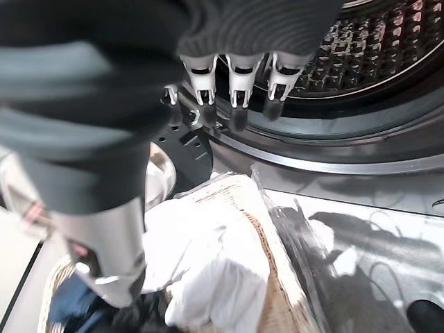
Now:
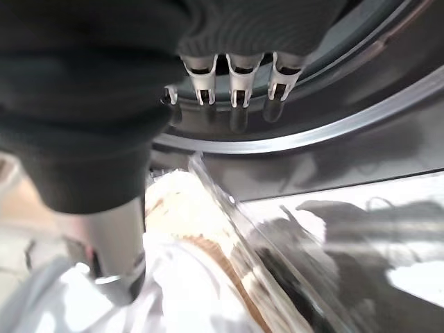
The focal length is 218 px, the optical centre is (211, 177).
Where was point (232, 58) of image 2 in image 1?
on the gripper
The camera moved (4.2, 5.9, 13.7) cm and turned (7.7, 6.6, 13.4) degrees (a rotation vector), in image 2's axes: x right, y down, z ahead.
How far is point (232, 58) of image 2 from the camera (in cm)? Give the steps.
In image 1: it moves with the camera, so can't triangulate
Depth by eye ≈ 11.7 cm
